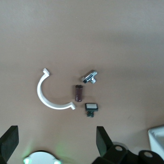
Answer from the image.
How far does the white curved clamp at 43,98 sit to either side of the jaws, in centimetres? Roughly 7.8 cm left for the white curved clamp at 43,98.
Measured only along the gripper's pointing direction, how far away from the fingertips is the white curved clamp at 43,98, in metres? I'd say 0.369 m.
